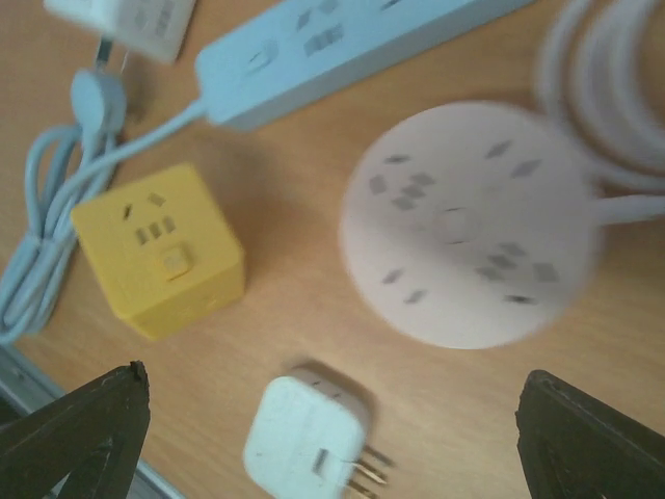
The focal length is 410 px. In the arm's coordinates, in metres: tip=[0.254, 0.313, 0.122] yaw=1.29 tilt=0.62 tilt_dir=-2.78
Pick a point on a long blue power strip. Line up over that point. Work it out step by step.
Long blue power strip: at (334, 47)
Going straight down, the gripper lands at: (411, 333)
Error right in the image: about -0.034 m
Error up in the image: about 0.130 m
Image right, in the arm's axes = (cos(yaw), sin(yaw)) = (cos(1.29), sin(1.29)) = (0.277, 0.961)
Image up, in the arm's axes = (-sin(yaw), cos(yaw)) = (-0.961, 0.277)
Move = error right * image right + error up * image up = -0.034 * (0.277, 0.961) + 0.130 * (-0.961, 0.277) = (-0.134, 0.003) m
New position = tip + move = (0.254, 0.313) + (-0.134, 0.003) = (0.120, 0.316) m
Distance to move = sqrt((-0.134)^2 + 0.003^2) = 0.134 m
Already lined up (within 0.02 m)? 0.134 >= 0.02, so no
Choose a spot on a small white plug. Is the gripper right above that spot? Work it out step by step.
Small white plug: at (307, 437)
Going straight down, the gripper lands at: (411, 333)
Error right in the image: about -0.056 m
Error up in the image: about -0.058 m
Image right, in the arm's axes = (cos(yaw), sin(yaw)) = (cos(1.29), sin(1.29)) = (0.277, 0.961)
Image up, in the arm's axes = (-sin(yaw), cos(yaw)) = (-0.961, 0.277)
Move = error right * image right + error up * image up = -0.056 * (0.277, 0.961) + (-0.058) * (-0.961, 0.277) = (0.040, -0.070) m
New position = tip + move = (0.254, 0.313) + (0.040, -0.070) = (0.294, 0.243) m
Distance to move = sqrt(0.040^2 + (-0.070)^2) = 0.081 m
Lined up (within 0.02 m)? 0.081 >= 0.02, so no
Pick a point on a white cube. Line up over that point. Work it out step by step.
White cube: at (120, 23)
Going straight down, the gripper lands at: (411, 333)
Error right in the image: about -0.149 m
Error up in the image: about 0.157 m
Image right, in the arm's axes = (cos(yaw), sin(yaw)) = (cos(1.29), sin(1.29)) = (0.277, 0.961)
Image up, in the arm's axes = (-sin(yaw), cos(yaw)) = (-0.961, 0.277)
Move = error right * image right + error up * image up = -0.149 * (0.277, 0.961) + 0.157 * (-0.961, 0.277) = (-0.192, -0.100) m
New position = tip + move = (0.254, 0.313) + (-0.192, -0.100) = (0.062, 0.213) m
Distance to move = sqrt((-0.192)^2 + (-0.100)^2) = 0.216 m
Already lined up (within 0.02 m)? 0.216 >= 0.02, so no
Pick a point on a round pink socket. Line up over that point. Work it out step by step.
Round pink socket: at (473, 224)
Going straight down, the gripper lands at: (411, 333)
Error right in the image: about 0.025 m
Error up in the image: about 0.046 m
Image right, in the arm's axes = (cos(yaw), sin(yaw)) = (cos(1.29), sin(1.29)) = (0.277, 0.961)
Image up, in the arm's axes = (-sin(yaw), cos(yaw)) = (-0.961, 0.277)
Move = error right * image right + error up * image up = 0.025 * (0.277, 0.961) + 0.046 * (-0.961, 0.277) = (-0.037, 0.037) m
New position = tip + move = (0.254, 0.313) + (-0.037, 0.037) = (0.217, 0.350) m
Distance to move = sqrt((-0.037)^2 + 0.037^2) = 0.052 m
Already lined up (within 0.02 m)? 0.052 >= 0.02, so no
